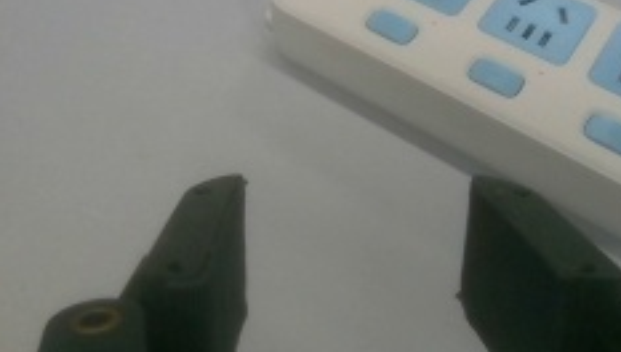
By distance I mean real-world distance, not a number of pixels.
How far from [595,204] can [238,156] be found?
127 millimetres

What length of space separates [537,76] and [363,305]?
98 millimetres

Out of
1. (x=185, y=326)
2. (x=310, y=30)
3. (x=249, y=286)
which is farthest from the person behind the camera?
(x=310, y=30)

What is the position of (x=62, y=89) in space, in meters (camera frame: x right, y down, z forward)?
(-0.103, -0.036, 0.240)

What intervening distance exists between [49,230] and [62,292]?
2.5 centimetres

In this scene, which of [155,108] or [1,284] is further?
[155,108]

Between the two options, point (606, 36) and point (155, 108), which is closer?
point (606, 36)

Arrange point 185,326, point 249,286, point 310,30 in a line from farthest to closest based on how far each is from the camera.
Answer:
point 310,30, point 249,286, point 185,326

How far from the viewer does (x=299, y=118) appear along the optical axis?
0.230m

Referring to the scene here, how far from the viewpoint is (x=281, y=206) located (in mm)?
211

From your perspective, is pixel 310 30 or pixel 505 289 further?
pixel 310 30

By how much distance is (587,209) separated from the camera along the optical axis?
198 millimetres

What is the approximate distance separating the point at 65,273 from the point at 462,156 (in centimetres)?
15.0

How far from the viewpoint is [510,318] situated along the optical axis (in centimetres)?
8.3

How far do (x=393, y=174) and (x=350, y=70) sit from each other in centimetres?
4.3

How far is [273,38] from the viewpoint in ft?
0.775

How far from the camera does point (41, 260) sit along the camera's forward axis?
20.2 cm

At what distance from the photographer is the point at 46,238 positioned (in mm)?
206

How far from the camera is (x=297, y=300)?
0.193 meters

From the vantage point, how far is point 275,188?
214 mm

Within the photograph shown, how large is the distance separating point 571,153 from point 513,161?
0.85 inches

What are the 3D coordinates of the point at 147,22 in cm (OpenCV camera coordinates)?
(-7.2, -6.8, 25.8)

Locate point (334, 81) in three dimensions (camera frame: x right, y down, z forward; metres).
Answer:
(0.010, -0.038, 0.232)
